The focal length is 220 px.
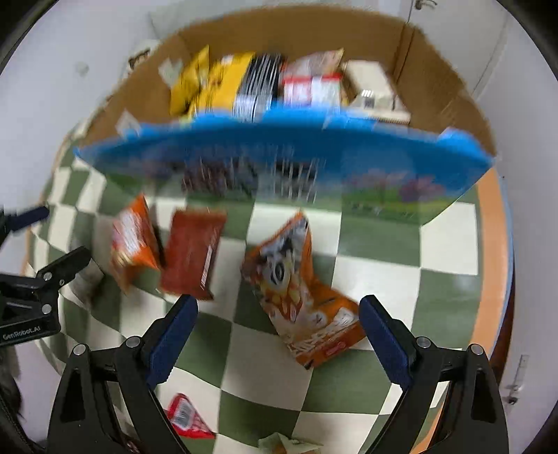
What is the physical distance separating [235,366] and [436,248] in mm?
228

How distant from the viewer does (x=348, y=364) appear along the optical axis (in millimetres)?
163

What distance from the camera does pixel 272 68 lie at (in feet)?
0.718

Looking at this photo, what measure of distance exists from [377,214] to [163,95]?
313 mm

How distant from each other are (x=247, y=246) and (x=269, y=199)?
4.9 cm

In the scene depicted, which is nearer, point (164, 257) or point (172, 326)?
point (172, 326)

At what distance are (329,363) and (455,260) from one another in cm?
16.1

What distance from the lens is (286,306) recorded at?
170 mm

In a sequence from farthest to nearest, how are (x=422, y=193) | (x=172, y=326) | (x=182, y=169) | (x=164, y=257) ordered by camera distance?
(x=164, y=257) → (x=182, y=169) → (x=422, y=193) → (x=172, y=326)

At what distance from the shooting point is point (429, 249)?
171 millimetres

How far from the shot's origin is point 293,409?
162 millimetres

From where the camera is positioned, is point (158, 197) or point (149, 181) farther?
point (158, 197)

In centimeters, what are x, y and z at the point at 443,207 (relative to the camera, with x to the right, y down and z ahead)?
(13.1, -2.2, 13.3)

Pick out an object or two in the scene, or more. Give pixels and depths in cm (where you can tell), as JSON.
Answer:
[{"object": "red-and-white packet", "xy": [186, 417]}, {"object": "dark red packet", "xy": [194, 256], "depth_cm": 20.9}, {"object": "blurred cardboard box", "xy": [435, 87]}]

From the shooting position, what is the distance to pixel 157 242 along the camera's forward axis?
0.727ft

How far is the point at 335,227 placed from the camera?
193 mm

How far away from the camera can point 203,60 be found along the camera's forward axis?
21.0 cm

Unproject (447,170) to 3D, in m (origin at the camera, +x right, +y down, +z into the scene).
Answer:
(0.096, -0.037, 0.089)
